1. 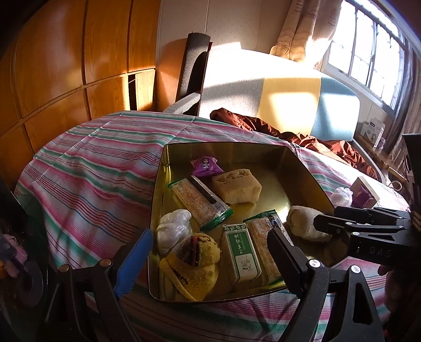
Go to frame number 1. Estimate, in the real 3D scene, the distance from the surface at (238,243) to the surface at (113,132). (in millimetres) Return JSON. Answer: {"value_mm": 507}
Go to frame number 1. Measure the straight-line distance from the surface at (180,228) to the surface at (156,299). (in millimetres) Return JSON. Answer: {"value_mm": 93}
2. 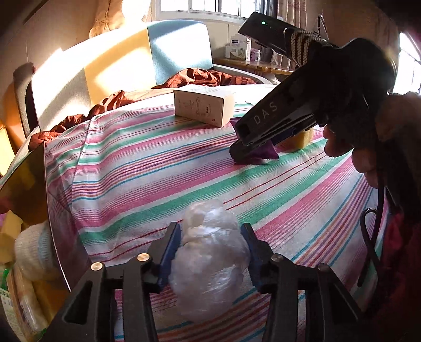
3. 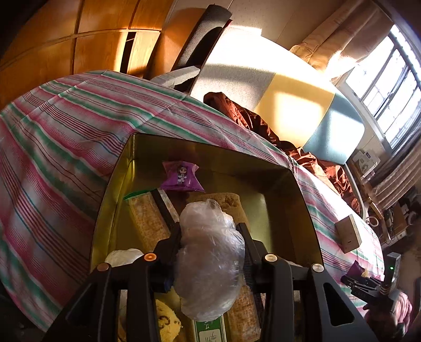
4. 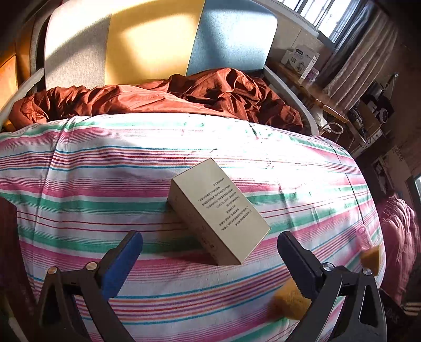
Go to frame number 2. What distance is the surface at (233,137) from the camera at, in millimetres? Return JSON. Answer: {"value_mm": 226}
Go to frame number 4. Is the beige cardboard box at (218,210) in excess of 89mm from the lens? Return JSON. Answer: {"value": true}
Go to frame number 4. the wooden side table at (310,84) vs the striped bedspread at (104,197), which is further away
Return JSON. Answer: {"value": "wooden side table"}
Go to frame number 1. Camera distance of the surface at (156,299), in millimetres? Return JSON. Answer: {"value_mm": 111}
